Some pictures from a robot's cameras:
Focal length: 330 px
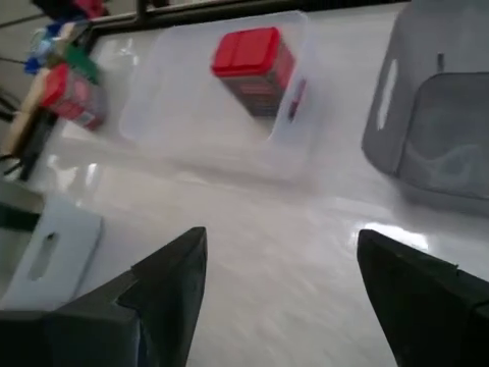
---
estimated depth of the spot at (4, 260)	50.5cm
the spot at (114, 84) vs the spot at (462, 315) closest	the spot at (462, 315)
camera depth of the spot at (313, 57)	36.6cm
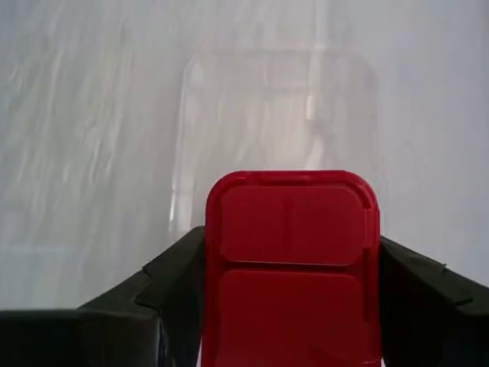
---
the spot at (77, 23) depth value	23.1cm
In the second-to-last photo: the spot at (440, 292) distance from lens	6.6cm
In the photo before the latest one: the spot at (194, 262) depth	9.3cm
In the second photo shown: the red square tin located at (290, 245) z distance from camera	8.7cm
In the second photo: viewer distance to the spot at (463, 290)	6.4cm
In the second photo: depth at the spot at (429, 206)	19.0cm
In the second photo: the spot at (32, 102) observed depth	22.0cm
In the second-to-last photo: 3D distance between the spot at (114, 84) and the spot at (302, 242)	43.5cm
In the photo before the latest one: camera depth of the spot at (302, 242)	29.8cm
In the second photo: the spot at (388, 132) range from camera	20.1cm
